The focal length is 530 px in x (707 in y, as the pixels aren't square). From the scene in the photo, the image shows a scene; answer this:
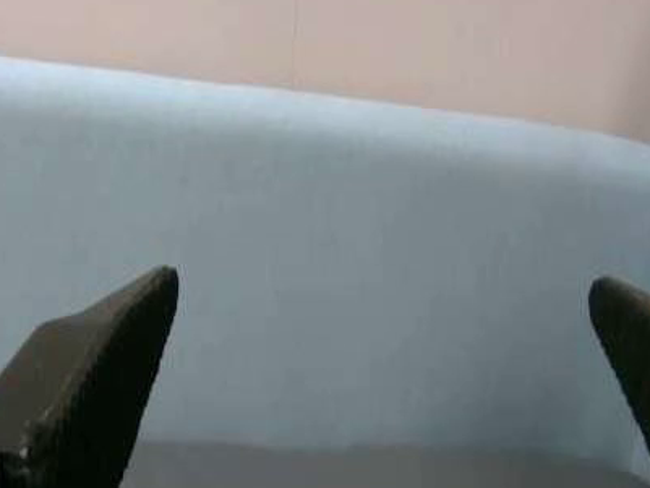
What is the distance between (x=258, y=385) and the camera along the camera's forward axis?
0.774 meters

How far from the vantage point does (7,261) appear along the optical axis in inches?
27.89

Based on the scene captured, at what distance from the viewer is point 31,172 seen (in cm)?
68.9

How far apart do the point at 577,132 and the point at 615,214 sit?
0.369 ft

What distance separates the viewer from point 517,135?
2.537ft

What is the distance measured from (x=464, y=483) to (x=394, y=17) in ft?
1.730

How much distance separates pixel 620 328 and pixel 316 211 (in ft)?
2.032

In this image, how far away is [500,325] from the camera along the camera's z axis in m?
0.788

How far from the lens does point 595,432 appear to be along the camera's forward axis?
840mm

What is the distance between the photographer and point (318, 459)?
2.492ft

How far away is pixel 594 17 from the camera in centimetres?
82.9

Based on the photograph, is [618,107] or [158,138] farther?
[618,107]

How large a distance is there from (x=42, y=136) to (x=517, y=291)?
67.3cm

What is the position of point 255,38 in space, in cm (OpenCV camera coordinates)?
(-10.2, -22.6, 79.4)

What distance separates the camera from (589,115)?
866 millimetres

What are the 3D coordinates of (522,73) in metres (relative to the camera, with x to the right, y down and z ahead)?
(0.315, -0.202, 0.840)

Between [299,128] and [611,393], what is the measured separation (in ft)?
1.935

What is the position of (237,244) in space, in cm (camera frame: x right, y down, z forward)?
(-12.0, 0.1, 72.9)

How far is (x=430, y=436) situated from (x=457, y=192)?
295mm
